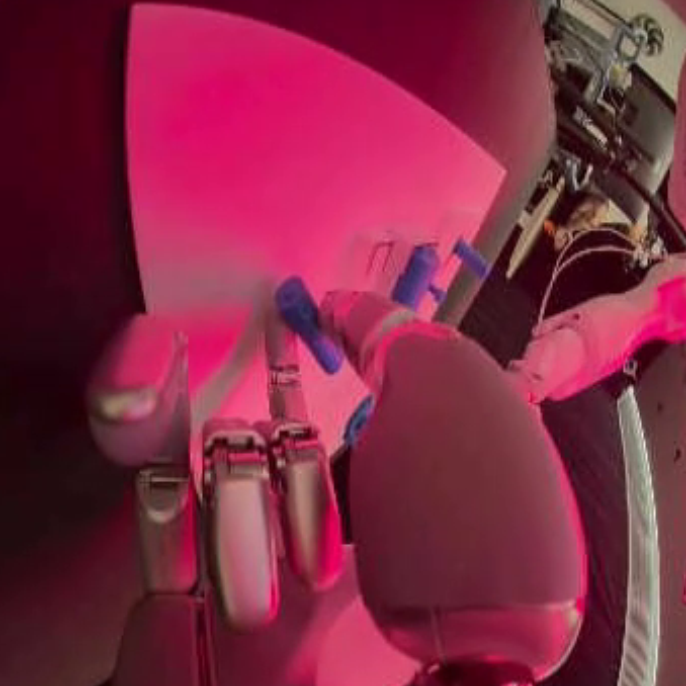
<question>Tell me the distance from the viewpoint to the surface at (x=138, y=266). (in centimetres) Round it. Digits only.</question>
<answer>8</answer>
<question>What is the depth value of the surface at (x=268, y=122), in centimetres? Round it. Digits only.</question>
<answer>8</answer>
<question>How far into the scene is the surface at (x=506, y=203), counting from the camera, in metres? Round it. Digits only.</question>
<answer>0.42</answer>
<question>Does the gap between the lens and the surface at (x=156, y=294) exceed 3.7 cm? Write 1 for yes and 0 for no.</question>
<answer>1</answer>
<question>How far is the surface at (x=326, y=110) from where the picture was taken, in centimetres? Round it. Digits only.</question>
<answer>10</answer>
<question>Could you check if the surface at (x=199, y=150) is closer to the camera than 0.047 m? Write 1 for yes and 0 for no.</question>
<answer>0</answer>
